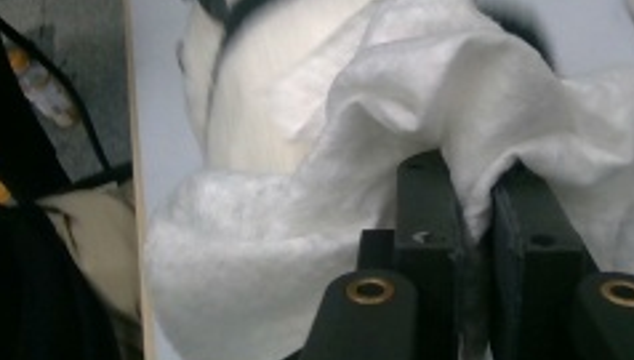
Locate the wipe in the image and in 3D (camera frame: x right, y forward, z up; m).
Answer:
(480, 89), at (0.027, 0.090, 0.015)

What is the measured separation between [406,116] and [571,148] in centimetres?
2.8

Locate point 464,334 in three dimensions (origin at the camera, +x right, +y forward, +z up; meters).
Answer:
(0.024, 0.091, -0.025)

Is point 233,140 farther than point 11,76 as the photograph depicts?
No

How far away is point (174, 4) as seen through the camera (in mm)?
437

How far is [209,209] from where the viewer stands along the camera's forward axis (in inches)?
4.51

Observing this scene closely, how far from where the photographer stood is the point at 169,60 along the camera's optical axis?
0.408 meters

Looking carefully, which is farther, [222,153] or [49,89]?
[49,89]

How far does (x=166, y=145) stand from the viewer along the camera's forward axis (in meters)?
0.370

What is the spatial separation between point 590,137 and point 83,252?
0.423 meters

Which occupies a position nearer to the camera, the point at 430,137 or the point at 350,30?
the point at 430,137

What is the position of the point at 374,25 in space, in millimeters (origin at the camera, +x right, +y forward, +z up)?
(12, 117, 32)

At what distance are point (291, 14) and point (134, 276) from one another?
32.4 cm

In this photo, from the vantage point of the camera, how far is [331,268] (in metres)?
0.100

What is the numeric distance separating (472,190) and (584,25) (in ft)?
1.004

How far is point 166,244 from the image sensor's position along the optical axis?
0.374ft

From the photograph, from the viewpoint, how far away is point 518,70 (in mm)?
87

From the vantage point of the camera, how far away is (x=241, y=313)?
0.108 m
